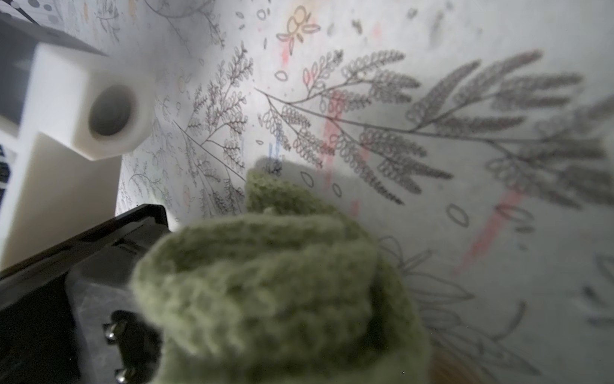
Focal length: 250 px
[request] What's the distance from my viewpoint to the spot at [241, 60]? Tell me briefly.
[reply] Seen from the camera, the spot at [241, 60] lies at a depth of 4.2 inches.
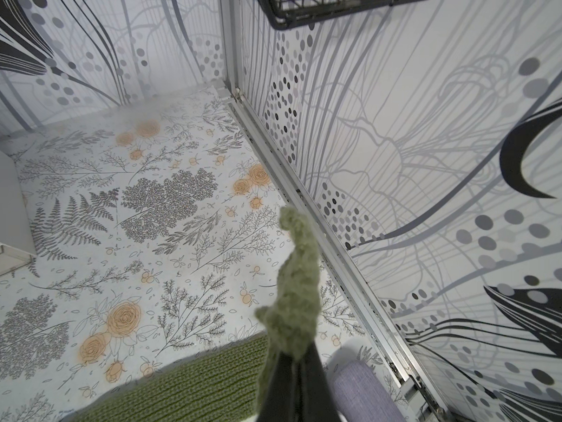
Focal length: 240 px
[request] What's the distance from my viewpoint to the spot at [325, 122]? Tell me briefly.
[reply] Seen from the camera, the spot at [325, 122] lies at a depth of 13.8 inches.
